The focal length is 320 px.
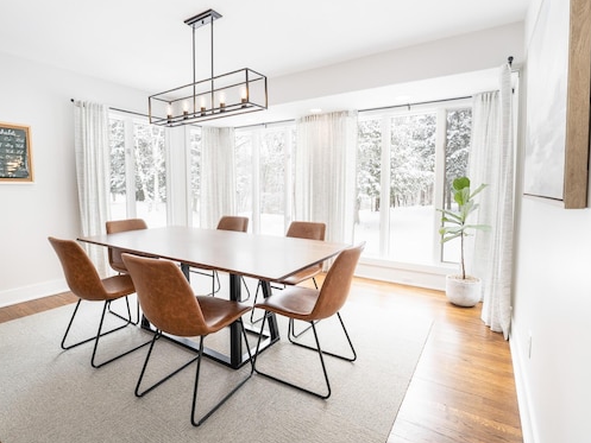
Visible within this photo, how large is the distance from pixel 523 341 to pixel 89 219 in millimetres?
4329

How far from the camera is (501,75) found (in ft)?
8.53

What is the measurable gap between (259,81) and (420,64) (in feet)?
6.24

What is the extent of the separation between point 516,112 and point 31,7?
3.95 m

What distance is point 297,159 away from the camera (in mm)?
4524

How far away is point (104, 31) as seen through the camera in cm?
267

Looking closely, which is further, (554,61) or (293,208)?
(293,208)

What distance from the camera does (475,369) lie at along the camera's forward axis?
2230 millimetres

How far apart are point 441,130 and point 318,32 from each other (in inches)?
75.8

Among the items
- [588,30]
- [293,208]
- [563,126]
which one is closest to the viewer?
[588,30]

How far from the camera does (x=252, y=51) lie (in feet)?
10.3

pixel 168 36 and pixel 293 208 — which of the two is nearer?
pixel 168 36

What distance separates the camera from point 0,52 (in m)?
3.05

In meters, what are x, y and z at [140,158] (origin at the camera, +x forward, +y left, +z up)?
(4.52, 2.28, 0.94)

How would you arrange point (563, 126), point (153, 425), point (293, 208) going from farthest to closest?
point (293, 208) → point (153, 425) → point (563, 126)

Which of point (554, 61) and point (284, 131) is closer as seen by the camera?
point (554, 61)

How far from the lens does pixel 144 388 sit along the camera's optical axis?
1.94 metres

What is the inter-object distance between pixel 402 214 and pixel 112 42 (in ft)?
12.4

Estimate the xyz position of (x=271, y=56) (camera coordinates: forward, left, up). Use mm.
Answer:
(3281, 258, 1766)

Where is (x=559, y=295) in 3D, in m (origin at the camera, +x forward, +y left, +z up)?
(1.25, -1.00, -0.28)

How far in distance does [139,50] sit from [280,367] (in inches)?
127

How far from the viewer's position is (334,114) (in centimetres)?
419

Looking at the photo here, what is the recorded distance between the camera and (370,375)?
2.12m
